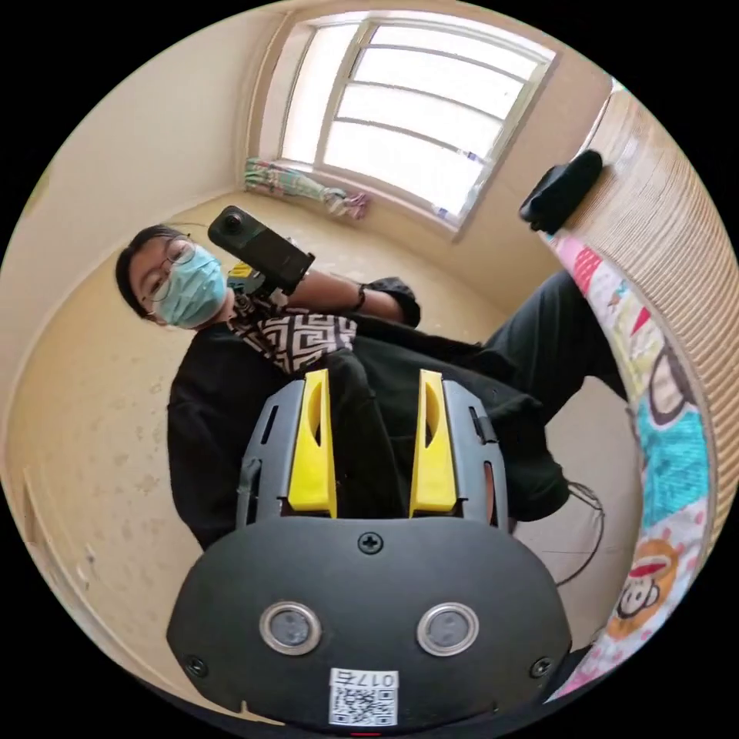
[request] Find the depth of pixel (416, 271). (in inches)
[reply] 57.1 inches from the camera.
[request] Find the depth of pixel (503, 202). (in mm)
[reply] It's about 939 millimetres away.
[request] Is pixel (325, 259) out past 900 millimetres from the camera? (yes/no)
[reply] yes
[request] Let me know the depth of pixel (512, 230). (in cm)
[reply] The camera is 103.7 centimetres from pixel (512, 230).
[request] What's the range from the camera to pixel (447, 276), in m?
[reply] The camera is 1.521 metres from pixel (447, 276).
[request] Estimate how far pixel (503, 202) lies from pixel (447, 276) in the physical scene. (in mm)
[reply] Around 705 millimetres.
